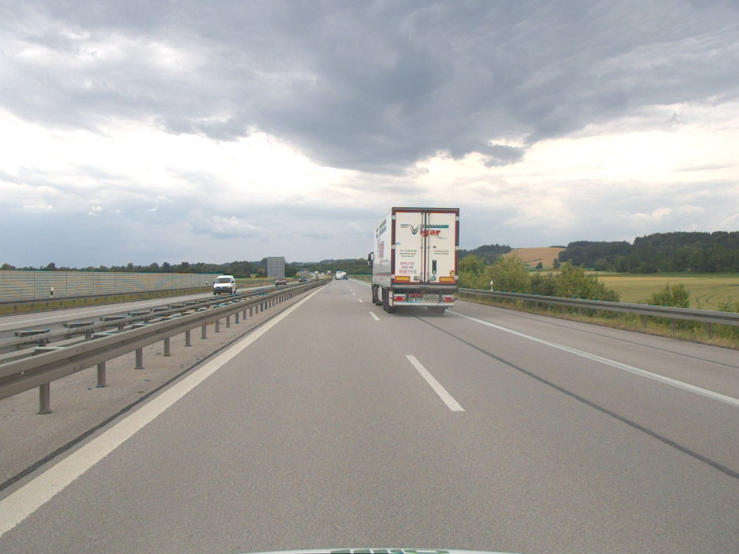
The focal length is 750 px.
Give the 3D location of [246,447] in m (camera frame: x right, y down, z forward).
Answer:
(-1.09, 1.44, 6.61)

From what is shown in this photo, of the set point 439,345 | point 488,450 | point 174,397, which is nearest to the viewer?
point 488,450

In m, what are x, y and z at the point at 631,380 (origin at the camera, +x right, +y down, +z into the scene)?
(3.87, 1.46, 11.14)

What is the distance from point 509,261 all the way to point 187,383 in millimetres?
39837

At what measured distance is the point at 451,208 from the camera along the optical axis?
27.6 m

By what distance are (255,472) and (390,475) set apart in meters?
1.05

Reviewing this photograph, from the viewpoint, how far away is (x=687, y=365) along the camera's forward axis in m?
13.2

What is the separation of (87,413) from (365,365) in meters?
5.41

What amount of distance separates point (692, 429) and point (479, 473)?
116 inches

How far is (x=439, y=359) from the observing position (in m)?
13.6

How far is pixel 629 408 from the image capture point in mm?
8782

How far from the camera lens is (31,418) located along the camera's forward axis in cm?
795

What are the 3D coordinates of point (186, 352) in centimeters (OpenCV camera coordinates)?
(-358, 142, 1450)

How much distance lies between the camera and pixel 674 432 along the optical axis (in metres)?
7.48

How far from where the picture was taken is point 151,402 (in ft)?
28.8

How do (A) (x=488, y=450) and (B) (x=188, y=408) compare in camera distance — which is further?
(B) (x=188, y=408)

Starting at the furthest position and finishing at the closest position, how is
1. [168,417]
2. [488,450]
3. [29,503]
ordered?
[168,417]
[488,450]
[29,503]

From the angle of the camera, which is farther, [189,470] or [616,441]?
[616,441]

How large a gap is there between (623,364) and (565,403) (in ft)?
15.4

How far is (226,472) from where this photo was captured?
227 inches

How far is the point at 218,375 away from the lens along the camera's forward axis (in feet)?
36.8

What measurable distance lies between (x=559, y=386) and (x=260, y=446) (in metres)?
5.16

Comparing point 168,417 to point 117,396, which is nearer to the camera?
point 168,417
